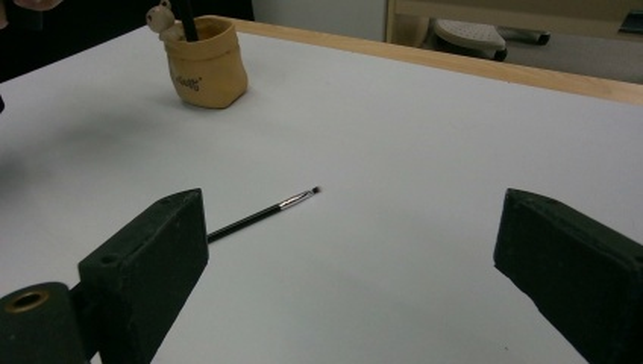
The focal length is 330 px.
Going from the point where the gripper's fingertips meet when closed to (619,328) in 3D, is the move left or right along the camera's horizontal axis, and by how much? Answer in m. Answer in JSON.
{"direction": "right", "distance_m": 0.049}

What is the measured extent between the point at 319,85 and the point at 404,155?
0.516 ft

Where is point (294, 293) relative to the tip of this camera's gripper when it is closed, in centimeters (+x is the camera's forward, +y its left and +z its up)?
(9.4, 2.5, -6.3)

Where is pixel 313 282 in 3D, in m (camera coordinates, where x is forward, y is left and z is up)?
(0.210, 0.005, -0.064)

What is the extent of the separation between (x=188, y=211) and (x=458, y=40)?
1956 mm

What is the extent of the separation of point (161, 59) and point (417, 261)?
0.46 meters

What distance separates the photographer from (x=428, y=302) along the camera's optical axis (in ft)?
0.64

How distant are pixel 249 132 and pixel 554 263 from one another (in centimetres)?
29.5

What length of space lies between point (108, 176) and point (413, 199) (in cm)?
27.0

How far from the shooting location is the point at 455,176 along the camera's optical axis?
0.888 feet

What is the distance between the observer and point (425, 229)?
23.4 cm

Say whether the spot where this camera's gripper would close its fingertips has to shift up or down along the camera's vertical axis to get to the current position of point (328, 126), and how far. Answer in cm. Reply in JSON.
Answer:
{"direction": "up", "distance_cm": 6.2}

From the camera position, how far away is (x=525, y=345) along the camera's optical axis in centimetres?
17.5

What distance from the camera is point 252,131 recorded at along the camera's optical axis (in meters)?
0.34

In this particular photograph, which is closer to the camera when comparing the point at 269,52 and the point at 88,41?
the point at 269,52

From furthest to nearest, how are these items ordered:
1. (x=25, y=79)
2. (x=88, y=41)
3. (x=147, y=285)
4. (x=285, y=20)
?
1. (x=285, y=20)
2. (x=88, y=41)
3. (x=25, y=79)
4. (x=147, y=285)

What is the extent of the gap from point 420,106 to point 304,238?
0.20 m

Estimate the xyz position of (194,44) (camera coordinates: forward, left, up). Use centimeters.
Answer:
(31.9, 12.2, 13.3)

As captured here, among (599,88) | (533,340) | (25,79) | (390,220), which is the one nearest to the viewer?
(533,340)

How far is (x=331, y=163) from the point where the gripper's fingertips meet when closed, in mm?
182

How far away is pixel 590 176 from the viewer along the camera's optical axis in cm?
26.1

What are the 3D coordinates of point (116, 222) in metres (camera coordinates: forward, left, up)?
(0.258, 0.161, -0.032)

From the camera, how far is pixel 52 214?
0.881 feet

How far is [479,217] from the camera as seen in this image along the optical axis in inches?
9.39

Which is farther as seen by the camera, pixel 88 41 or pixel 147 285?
pixel 88 41

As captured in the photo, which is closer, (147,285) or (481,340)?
(147,285)

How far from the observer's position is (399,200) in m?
0.26
